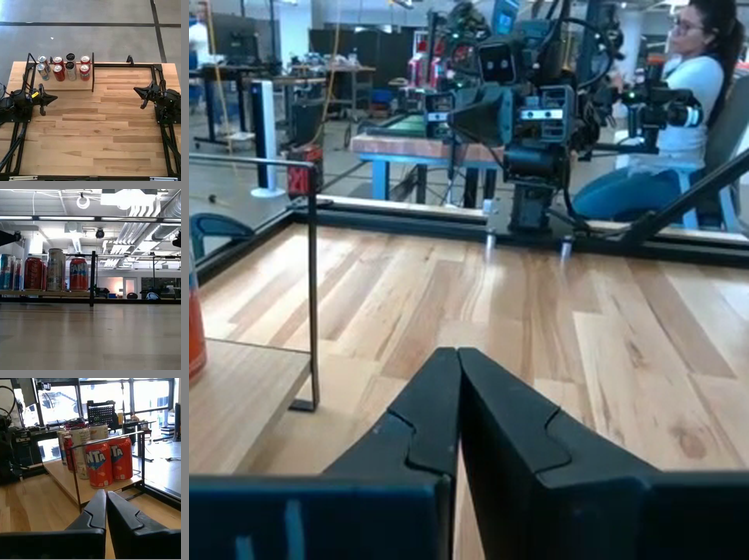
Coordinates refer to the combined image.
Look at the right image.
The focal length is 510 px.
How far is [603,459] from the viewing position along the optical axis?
6.2cm

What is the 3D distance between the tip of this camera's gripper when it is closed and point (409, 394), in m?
0.031

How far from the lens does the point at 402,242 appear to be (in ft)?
2.415

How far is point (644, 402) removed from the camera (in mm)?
416

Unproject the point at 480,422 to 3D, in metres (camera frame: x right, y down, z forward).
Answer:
(0.002, 0.023, 0.083)

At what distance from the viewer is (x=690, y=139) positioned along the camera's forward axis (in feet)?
5.786

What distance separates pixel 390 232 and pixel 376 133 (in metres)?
1.165

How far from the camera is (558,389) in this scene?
0.421m

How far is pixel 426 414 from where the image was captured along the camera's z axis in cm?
7.3

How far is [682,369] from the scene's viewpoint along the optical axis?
0.469 m

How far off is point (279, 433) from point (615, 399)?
261 mm

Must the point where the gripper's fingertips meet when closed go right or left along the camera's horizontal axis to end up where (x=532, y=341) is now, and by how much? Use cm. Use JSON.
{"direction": "right", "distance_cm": 6.1}

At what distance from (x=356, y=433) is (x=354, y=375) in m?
0.072

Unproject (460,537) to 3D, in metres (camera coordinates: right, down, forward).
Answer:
(-0.005, 0.142, 0.276)

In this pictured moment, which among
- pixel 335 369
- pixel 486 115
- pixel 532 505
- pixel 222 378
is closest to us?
pixel 532 505

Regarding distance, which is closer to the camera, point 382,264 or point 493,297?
point 493,297

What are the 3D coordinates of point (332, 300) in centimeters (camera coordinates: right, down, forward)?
(-14.8, 2.3, 53.4)

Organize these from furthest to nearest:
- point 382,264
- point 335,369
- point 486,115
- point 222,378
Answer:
point 382,264 → point 486,115 → point 335,369 → point 222,378

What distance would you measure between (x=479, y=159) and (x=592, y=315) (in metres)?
1.265

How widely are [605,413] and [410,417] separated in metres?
0.354

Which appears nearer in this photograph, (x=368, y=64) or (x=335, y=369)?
(x=335, y=369)

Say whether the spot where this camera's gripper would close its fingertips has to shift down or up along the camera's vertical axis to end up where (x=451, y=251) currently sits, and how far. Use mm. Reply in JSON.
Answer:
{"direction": "up", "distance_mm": 60}

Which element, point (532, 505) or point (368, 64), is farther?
point (368, 64)

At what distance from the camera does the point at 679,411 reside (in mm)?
410

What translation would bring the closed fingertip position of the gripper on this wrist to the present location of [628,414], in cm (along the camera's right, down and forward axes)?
(12.3, 8.3, 28.9)

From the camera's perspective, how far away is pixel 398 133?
1.823 m

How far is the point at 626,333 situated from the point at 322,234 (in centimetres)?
45.1
